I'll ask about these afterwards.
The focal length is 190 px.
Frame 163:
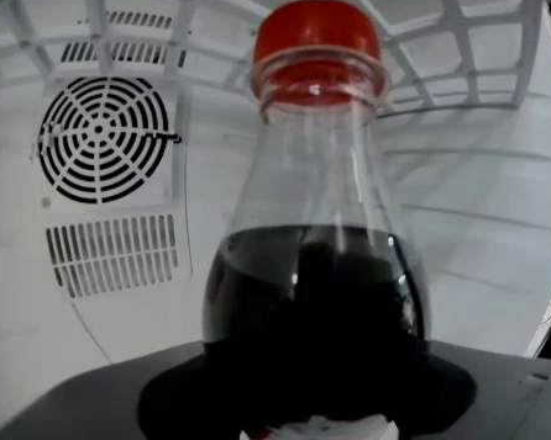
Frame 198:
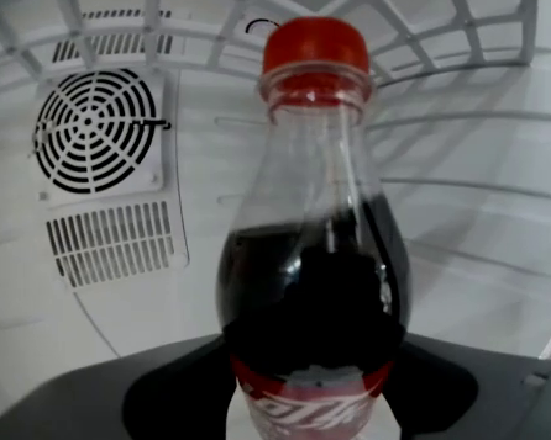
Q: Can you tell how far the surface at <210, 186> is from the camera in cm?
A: 13.8 centimetres
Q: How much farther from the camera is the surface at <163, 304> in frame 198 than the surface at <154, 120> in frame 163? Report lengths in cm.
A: 2.8 centimetres
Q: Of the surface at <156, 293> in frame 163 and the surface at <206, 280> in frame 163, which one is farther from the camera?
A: the surface at <206, 280> in frame 163
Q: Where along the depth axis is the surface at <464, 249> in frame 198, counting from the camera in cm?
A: 7.3 centimetres
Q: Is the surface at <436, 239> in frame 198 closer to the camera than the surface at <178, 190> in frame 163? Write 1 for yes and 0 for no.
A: 1
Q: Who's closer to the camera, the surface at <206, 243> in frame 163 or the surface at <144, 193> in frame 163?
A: the surface at <144, 193> in frame 163
